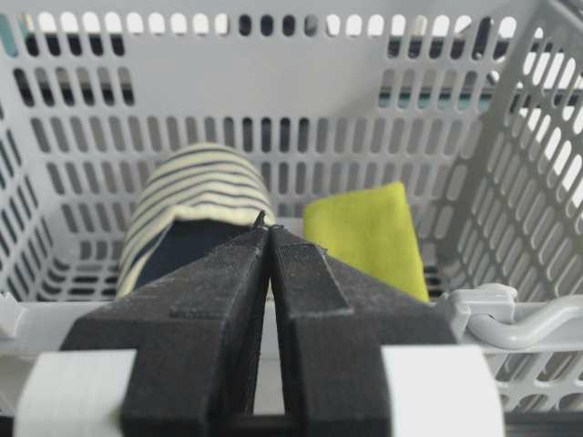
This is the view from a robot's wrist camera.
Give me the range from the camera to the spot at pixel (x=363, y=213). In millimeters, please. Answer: 432 mm.
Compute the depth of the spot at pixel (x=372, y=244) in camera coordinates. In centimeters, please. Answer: 41.2 cm.
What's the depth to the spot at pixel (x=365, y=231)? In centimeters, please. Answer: 42.2 cm.
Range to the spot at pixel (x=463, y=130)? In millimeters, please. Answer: 488 mm.
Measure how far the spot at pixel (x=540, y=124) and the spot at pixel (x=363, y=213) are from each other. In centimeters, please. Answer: 13.8 cm.
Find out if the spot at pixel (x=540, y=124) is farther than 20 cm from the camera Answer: Yep.
